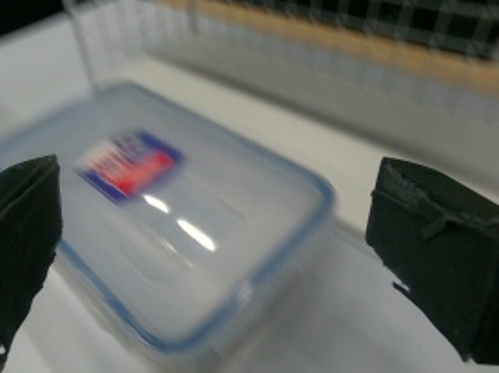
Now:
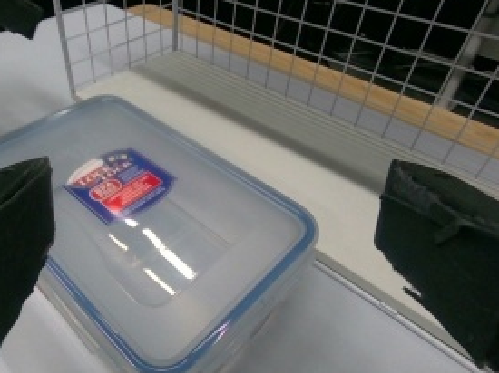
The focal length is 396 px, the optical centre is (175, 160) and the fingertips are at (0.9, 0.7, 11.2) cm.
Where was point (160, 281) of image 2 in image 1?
[173, 258]
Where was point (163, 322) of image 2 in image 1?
[176, 299]
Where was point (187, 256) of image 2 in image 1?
[201, 231]
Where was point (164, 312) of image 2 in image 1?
[176, 288]
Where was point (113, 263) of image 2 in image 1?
[125, 242]
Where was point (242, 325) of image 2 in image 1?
[255, 297]
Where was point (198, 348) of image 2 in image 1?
[210, 323]
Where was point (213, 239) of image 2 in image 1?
[227, 214]
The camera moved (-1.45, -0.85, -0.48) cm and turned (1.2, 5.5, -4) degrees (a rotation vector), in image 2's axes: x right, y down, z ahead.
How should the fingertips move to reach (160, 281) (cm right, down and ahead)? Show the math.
In image 1: (173, 258)
Lens distortion: small
Without the rotation = (173, 258) rotated by (-1.2, -5.5, 4) degrees = (128, 266)
Disparity in x = 128 - 160 = -32 px
Pixels from centre = 128 - 175 = -47 px
Depth = (focal length * move right - pixels from centre * move ahead) / disparity = (396 * (-1.45) - (-47) * (-0.48)) / (-32) = (-574.2 - 22.56) / (-32) = -596.76 / (-32) = 18.6 cm
Right of the camera = (x - centre x) * depth / focal length = (160 - 175) * 18.6 / 396 = -0.7 cm
Down from the camera = (y - centre y) * depth / focal length = (281 - 160) * 18.6 / 396 = 5.7 cm
From the fingertips = (right, down, depth) - fingertips = (-0.7, 5.7, 18.6) - (0.9, 0.7, 11.2) = (-1.6, 5.0, 7.4) cm
Between the fingers? no
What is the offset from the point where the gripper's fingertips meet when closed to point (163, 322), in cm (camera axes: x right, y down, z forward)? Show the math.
In image 1: (176, 299)
Lens distortion: small
Without the rotation = (176, 299) rotated by (-1.2, -5.5, 4) degrees = (128, 308)
Disparity in x = 128 - 163 = -35 px
Pixels from centre = 128 - 175 = -47 px
Depth = (focal length * move right - pixels from centre * move ahead) / disparity = (396 * (-1.45) - (-47) * (-0.48)) / (-35) = (-574.2 - 22.56) / (-35) = -596.76 / (-35) = 17.1 cm
Right of the camera = (x - centre x) * depth / focal length = (163 - 175) * 17.1 / 396 = -0.5 cm
Down from the camera = (y - centre y) * depth / focal length = (322 - 160) * 17.1 / 396 = 7.0 cm
From the fingertips = (right, down, depth) - fingertips = (-0.5, 7.0, 17.1) - (0.9, 0.7, 11.2) = (-1.4, 6.3, 5.9) cm
Between the fingers? no
